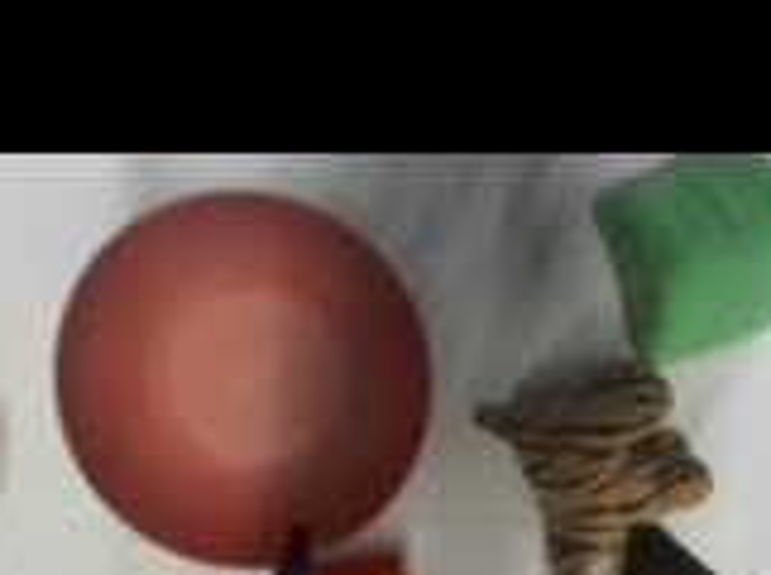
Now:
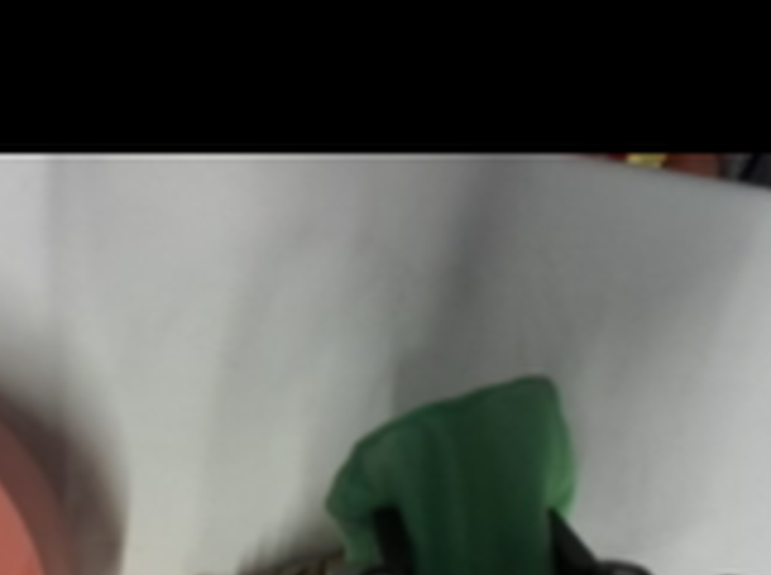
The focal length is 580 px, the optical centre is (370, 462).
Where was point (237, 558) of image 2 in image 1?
[513, 385]
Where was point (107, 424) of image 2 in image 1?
[410, 282]
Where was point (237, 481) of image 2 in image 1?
[510, 320]
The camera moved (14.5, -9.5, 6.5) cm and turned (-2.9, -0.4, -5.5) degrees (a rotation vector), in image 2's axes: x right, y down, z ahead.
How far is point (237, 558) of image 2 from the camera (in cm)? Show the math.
In image 1: (513, 385)
Lens distortion: small
With the camera's turn undone = (513, 385) rotated by (2.9, 0.4, 5.5) degrees = (527, 369)
Disparity in x = 527 - 237 = 290 px
Pixels from centre = 527 - 370 = 157 px
Depth = (focal length * move right - pixels from centre * move ahead) / disparity = (580 * 14.5 - 157 * 6.5) / 290 = (8410 - 1020.5) / 290 = 7389.5 / 290 = 25.5 cm
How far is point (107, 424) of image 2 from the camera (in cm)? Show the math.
In image 1: (410, 282)
Lens distortion: small
With the camera's turn undone = (410, 282) rotated by (2.9, 0.4, 5.5) degrees = (434, 254)
Disparity in x = 434 - 107 = 327 px
Pixels from centre = 434 - 370 = 64 px
Depth = (focal length * move right - pixels from centre * move ahead) / disparity = (580 * 14.5 - 64 * 6.5) / 327 = (8410 - 416) / 327 = 7994 / 327 = 24.4 cm
